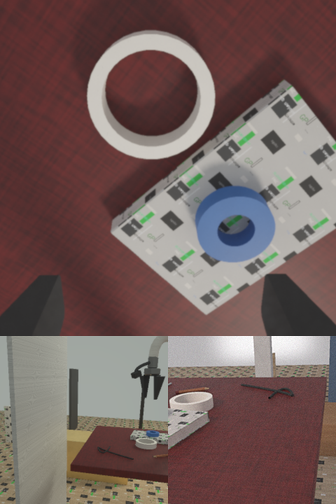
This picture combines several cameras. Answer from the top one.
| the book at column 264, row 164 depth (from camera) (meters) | 0.338 |
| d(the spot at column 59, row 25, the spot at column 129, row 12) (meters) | 0.055 |
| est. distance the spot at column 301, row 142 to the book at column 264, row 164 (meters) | 0.035 |
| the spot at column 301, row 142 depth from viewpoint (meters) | 0.330 |
